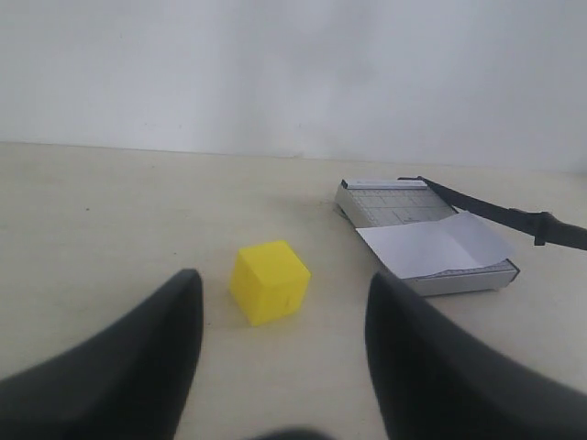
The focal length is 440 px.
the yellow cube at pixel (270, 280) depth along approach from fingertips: 29.5cm.
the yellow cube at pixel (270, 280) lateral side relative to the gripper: Left.
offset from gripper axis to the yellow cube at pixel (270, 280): 1.3cm left; 16.7cm down.
